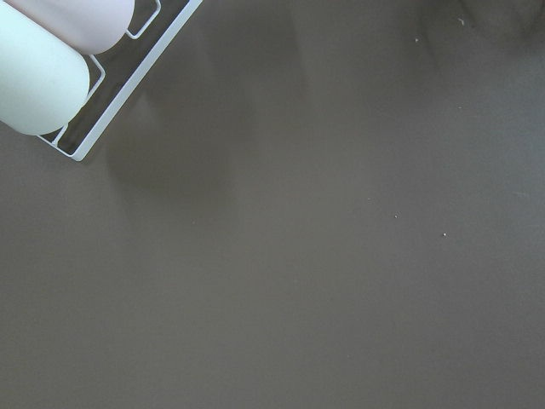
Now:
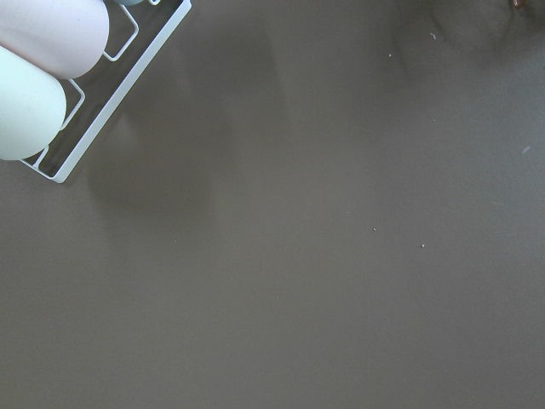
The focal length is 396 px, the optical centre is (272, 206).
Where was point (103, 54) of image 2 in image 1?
[126, 32]
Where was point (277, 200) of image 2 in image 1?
[297, 185]
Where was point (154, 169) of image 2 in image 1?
[173, 150]
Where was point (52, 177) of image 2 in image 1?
[71, 155]
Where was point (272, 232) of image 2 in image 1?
[291, 216]
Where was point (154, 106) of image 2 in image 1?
[174, 87]
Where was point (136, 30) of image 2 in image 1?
[158, 8]
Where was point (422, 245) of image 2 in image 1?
[444, 235]
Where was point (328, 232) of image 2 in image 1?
[348, 218]
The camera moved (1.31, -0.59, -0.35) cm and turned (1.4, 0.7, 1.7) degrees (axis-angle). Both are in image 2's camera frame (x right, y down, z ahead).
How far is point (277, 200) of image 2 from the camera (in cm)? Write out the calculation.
Same point in image 1: (297, 185)
Lens distortion: small
Corrected for the turn = (297, 185) rotated by (-1.4, -0.7, -1.7) degrees = (292, 194)
Parallax in x = 292 - 277 = 15 px
Pixels from centre = 292 - 272 = 20 px
Depth = (focal length * move right - pixels from centre * move ahead) / parallax = (396 * 1.31 - 20 * (-0.35)) / 15 = (518.76 - (-7)) / 15 = 525.76 / 15 = 35.1 cm
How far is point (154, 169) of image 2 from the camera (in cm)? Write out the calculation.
Same point in image 1: (173, 150)
Lens distortion: small
Corrected for the turn = (173, 150) rotated by (-1.4, -0.7, -1.7) degrees = (167, 163)
Parallax in x = 167 - 154 = 13 px
Pixels from centre = 167 - 272 = -105 px
Depth = (focal length * move right - pixels from centre * move ahead) / parallax = (396 * 1.31 - (-105) * (-0.35)) / 13 = (518.76 - 36.75) / 13 = 482.01 / 13 = 37.1 cm
